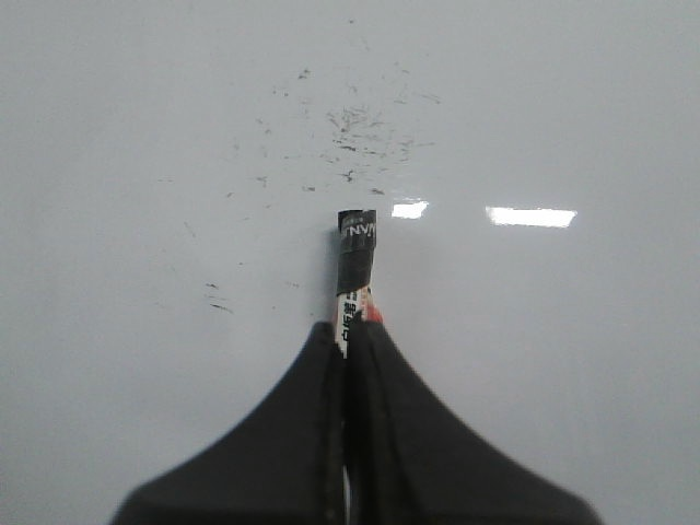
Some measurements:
> From this vantage point, how far off is the spot at (522, 184)?
a. 22cm b. 32cm
b. 32cm
> Next: the spot at (470, 25) or the spot at (415, 461), which is closer to the camera?
a. the spot at (415, 461) b. the spot at (470, 25)
a. the spot at (415, 461)
> What depth does the camera see the spot at (325, 407) at?
a. 4cm b. 16cm c. 9cm
c. 9cm
> From this vantage point, how far off is the spot at (168, 397)?
a. 65cm b. 16cm c. 132cm d. 32cm
d. 32cm
